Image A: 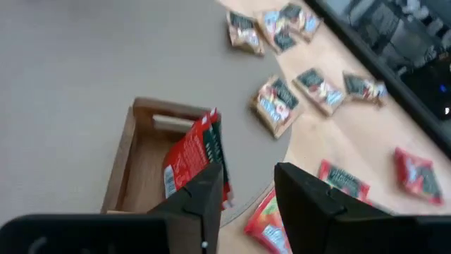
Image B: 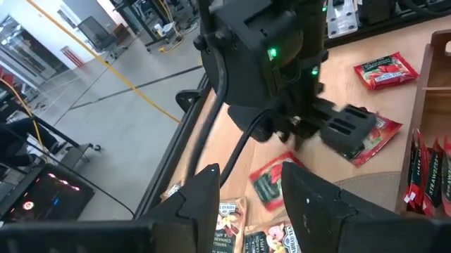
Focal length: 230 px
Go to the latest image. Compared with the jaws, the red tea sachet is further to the right in the image.
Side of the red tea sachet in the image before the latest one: right.
